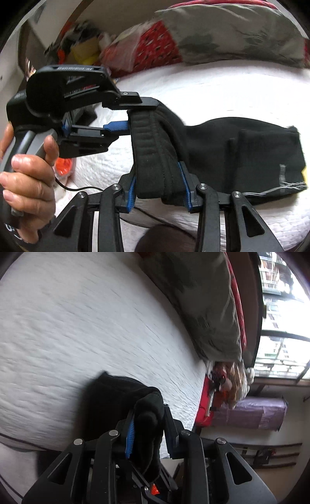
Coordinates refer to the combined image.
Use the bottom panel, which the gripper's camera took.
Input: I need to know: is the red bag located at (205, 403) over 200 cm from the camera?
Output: no
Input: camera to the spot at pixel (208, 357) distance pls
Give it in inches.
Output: Looks like 24.1 in.
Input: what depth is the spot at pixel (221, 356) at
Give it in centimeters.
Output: Somewhere near 55.4 cm.
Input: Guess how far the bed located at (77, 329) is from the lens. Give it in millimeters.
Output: Maybe 162 mm.
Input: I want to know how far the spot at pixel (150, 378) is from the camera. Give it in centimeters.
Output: Approximately 32.6 cm.
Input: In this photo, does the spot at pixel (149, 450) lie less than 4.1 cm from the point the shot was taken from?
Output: no
